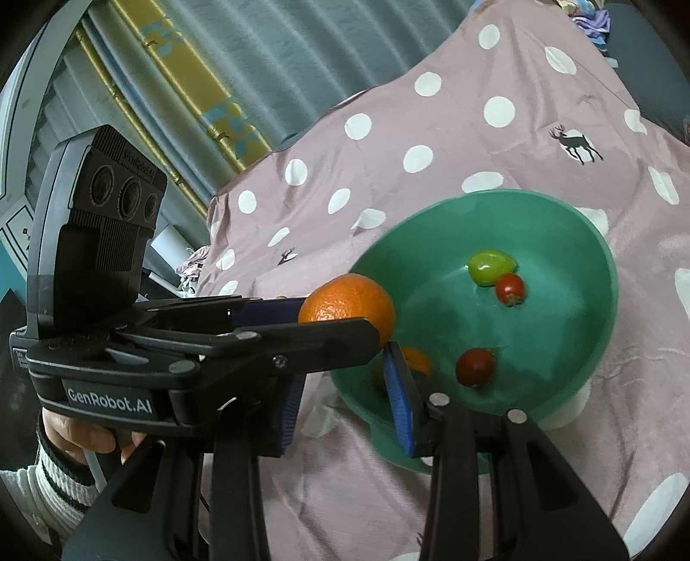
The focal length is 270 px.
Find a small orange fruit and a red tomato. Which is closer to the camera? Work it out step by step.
Small orange fruit: pixel (350, 294), depth: about 11.3 cm
Red tomato: pixel (511, 291), depth: about 18.7 cm
Compare the depths: 11.3 < 18.7
Answer: small orange fruit
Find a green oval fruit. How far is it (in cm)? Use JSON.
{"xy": [487, 266], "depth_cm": 21.3}
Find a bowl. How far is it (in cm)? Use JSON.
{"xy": [550, 343], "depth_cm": 15.1}
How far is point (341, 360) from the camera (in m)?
0.092
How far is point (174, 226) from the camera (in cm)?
124.8
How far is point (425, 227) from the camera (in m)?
0.243
